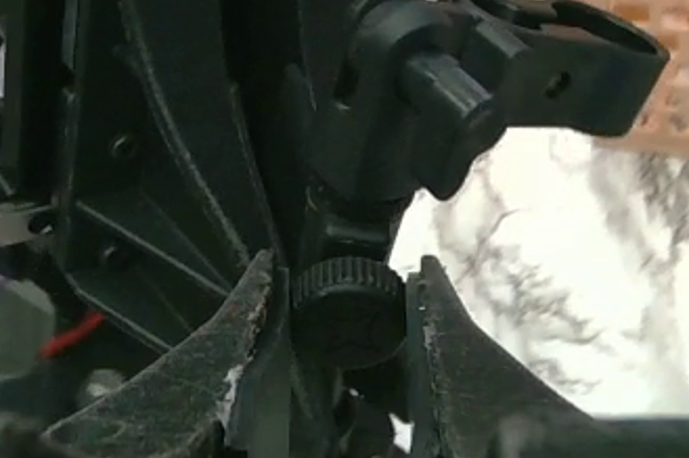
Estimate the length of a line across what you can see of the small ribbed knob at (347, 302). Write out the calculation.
Actual span ≈ 2.1 cm
Endpoints: (347, 256), (347, 371)
Span in the image = 371 − 256 = 115 px
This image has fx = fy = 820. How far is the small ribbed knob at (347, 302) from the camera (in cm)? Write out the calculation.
Distance = focal length × actual span ÷ span in the image = 820 × 2.1 ÷ 115 = 15.0 cm
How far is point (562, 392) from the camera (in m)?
0.08
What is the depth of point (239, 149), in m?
0.17
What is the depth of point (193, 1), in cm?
15.8
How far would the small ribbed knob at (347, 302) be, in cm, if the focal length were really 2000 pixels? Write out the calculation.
Distance = focal length × actual span ÷ span in the image = 2000 × 2.1 ÷ 115 = 36.5 cm
